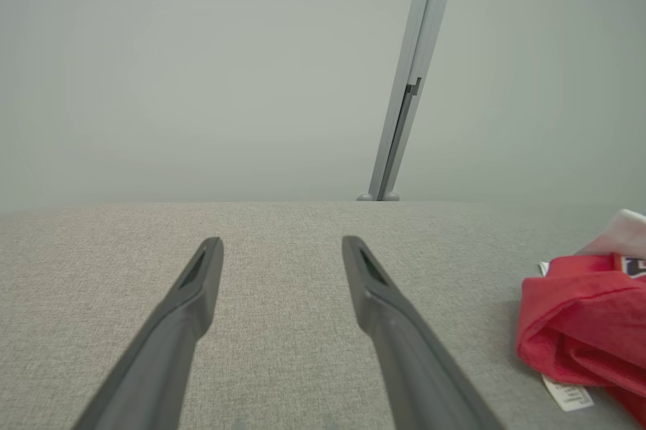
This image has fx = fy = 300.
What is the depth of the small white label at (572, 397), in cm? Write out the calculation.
Real size ≈ 2.9 cm
Endpoints: (549, 391), (593, 404)
Size in the image = √((593 - 549)² + (404 - 391)²) = 46 px
Distance from the camera = focal length · real size / size in the image = 300 · 2.9 / 46 = 18.9 cm
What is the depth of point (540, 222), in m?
0.392
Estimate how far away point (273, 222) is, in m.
0.354
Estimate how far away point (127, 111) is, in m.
0.575
